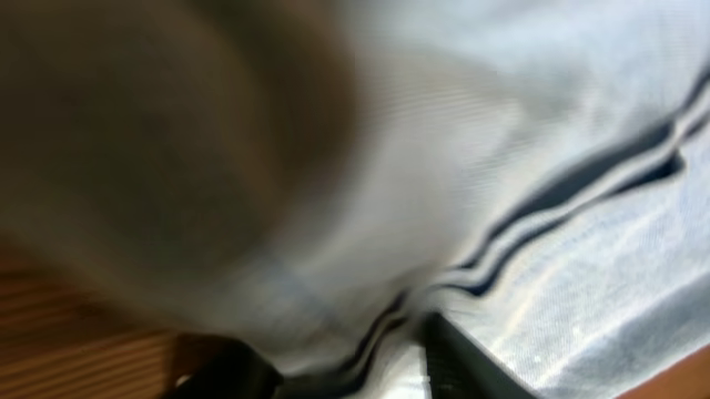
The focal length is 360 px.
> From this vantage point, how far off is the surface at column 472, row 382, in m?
roughly 0.060 m
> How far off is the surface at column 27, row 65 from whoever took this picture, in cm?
roughly 5.3 cm
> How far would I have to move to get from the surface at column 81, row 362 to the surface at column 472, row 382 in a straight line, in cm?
roughly 8.7 cm
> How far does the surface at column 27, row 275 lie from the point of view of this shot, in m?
roughly 0.069 m
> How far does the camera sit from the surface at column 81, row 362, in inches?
roughly 3.3 in
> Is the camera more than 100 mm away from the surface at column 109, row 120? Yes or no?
no
